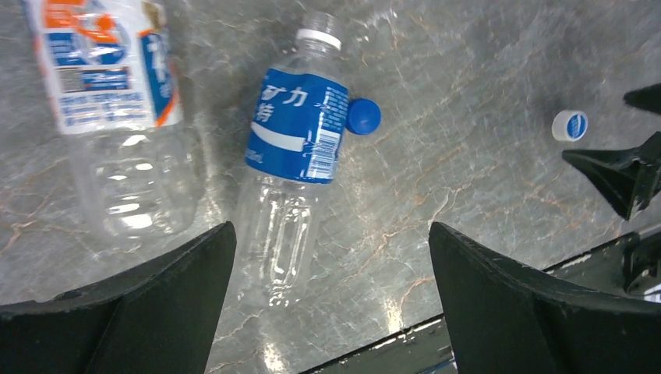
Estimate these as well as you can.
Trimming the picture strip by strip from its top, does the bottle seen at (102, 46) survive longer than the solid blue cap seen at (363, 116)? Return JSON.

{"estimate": "no"}

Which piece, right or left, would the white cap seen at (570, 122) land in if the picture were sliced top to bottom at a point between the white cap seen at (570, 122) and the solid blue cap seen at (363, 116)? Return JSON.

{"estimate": "right"}

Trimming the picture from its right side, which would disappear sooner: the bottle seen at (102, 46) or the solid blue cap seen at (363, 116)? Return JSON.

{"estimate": "the solid blue cap"}

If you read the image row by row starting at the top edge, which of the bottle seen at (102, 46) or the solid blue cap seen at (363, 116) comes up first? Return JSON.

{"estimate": "the bottle"}

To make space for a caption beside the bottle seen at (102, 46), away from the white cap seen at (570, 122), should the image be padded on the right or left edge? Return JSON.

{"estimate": "left"}

